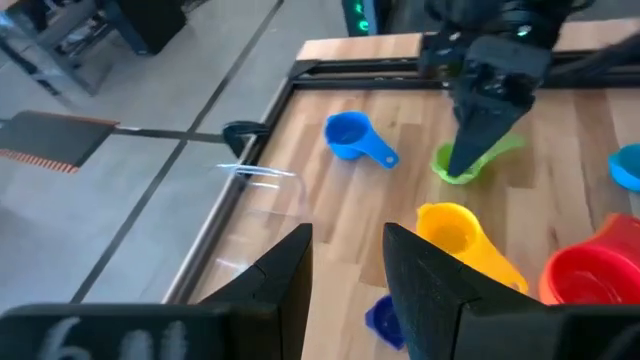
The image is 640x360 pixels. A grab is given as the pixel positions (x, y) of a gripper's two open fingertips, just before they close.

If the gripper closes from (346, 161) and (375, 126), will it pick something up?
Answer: Yes

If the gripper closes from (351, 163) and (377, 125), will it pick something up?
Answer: Yes

